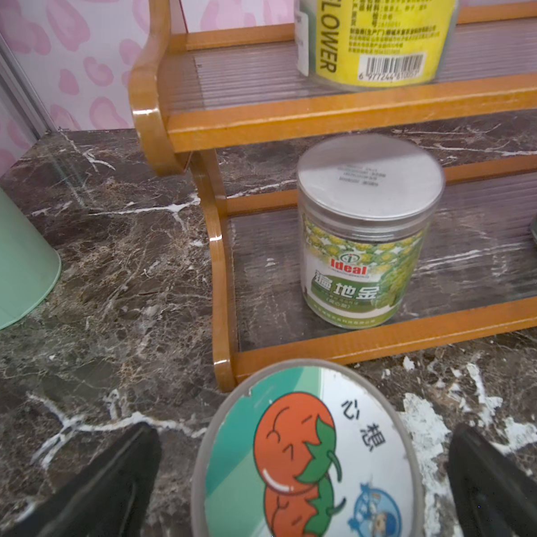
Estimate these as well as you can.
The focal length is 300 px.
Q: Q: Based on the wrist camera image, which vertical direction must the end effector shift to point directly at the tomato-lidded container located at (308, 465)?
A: down
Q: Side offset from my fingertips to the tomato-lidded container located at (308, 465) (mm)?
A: 3 to the right
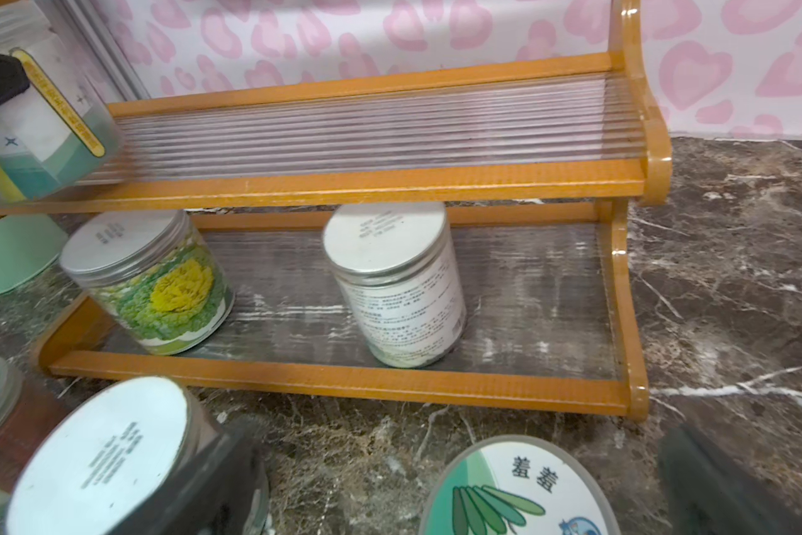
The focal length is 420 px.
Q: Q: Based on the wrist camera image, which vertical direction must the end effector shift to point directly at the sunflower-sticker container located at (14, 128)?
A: up
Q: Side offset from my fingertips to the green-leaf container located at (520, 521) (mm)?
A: 28 to the right
